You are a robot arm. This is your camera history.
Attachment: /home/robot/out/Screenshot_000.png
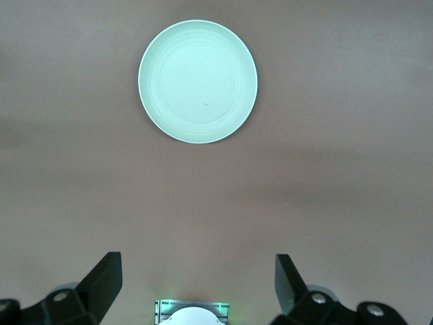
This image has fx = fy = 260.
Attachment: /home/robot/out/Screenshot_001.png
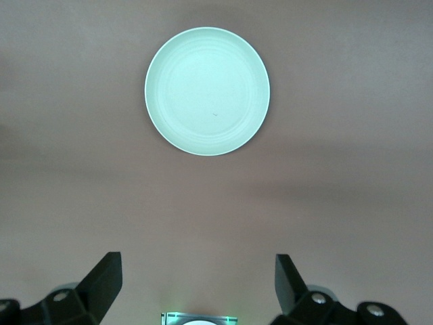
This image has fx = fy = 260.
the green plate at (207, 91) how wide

22.6 cm.

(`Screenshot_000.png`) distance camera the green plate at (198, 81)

51.4 cm.

